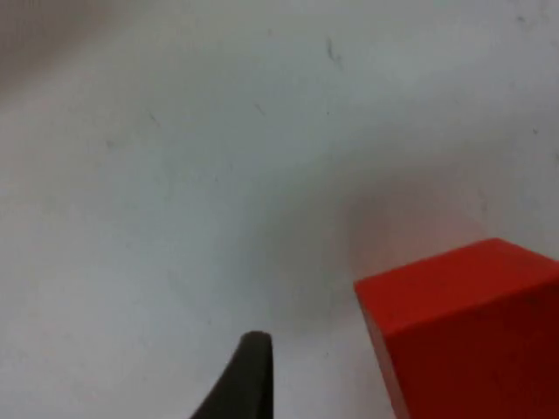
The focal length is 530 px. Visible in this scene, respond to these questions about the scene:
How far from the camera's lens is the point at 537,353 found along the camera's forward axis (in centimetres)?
14.0

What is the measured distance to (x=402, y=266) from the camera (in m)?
0.186

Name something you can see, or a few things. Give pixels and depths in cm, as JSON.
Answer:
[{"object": "cube", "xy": [472, 332], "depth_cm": 13.9}]

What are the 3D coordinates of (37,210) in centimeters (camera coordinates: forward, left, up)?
(18.1, 8.1, 0.5)

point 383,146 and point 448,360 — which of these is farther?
point 383,146

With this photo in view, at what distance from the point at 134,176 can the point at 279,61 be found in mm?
63

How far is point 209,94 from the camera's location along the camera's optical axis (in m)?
0.182

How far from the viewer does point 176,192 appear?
0.599 feet

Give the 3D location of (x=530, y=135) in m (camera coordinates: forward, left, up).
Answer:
(0.187, -0.088, 0.031)

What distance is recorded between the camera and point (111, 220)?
0.182 metres

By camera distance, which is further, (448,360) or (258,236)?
(258,236)

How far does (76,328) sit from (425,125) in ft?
0.456

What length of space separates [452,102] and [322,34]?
0.165 feet

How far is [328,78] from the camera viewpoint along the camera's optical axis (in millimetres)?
183

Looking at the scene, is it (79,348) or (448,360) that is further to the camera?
(79,348)

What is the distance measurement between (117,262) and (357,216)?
0.084 m

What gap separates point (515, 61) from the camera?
186 mm

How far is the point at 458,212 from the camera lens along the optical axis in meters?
0.187
